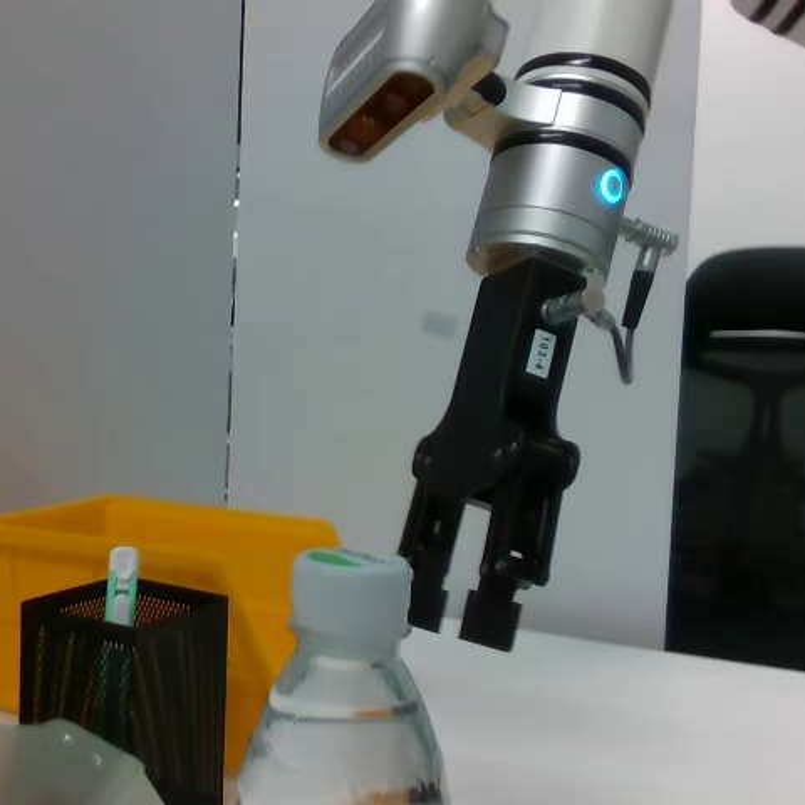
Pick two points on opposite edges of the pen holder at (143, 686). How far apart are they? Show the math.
True span ≈ 9.7 cm
Opposite edges: (21, 689), (226, 694)
Apparent span = √((226 − 21)² + (694 − 689)²) = 205 px
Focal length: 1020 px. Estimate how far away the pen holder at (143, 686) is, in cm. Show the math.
Distance from the camera = focal length × true span ÷ apparent span = 1020 × 9.7 ÷ 205 = 48.3 cm
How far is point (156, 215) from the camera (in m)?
0.856
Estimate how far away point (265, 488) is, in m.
0.976
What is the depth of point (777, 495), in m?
2.120
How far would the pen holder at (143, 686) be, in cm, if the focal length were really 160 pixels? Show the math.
Distance from the camera = focal length × true span ÷ apparent span = 160 × 9.7 ÷ 205 = 7.6 cm
